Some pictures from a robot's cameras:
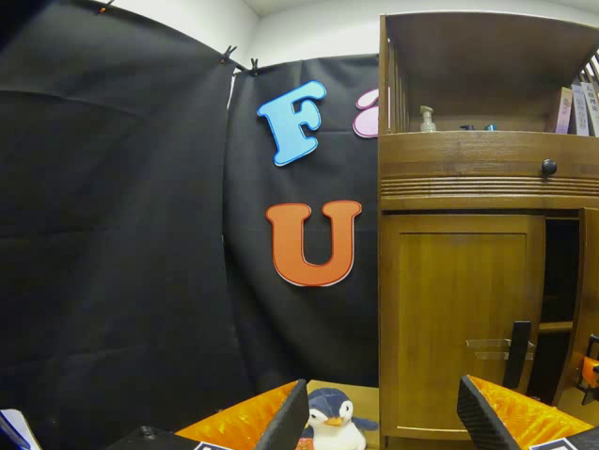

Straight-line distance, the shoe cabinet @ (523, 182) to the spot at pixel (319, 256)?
Approx. 71.7 cm.
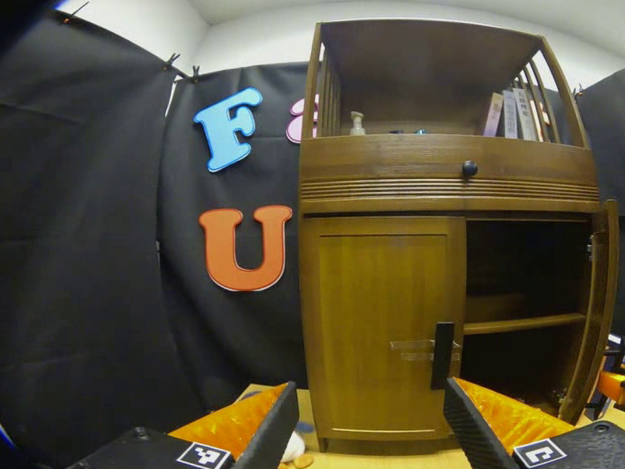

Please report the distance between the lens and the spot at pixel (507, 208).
Approx. 41.5 cm.
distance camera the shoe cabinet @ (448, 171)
Approx. 45.3 cm.
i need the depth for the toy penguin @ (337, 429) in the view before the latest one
Approx. 48.1 cm.
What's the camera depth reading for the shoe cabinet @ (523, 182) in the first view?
Approx. 38.8 cm.
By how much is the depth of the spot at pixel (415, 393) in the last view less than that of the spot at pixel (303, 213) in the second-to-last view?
58.1 cm.
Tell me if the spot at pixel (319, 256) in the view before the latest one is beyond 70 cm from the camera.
Yes.
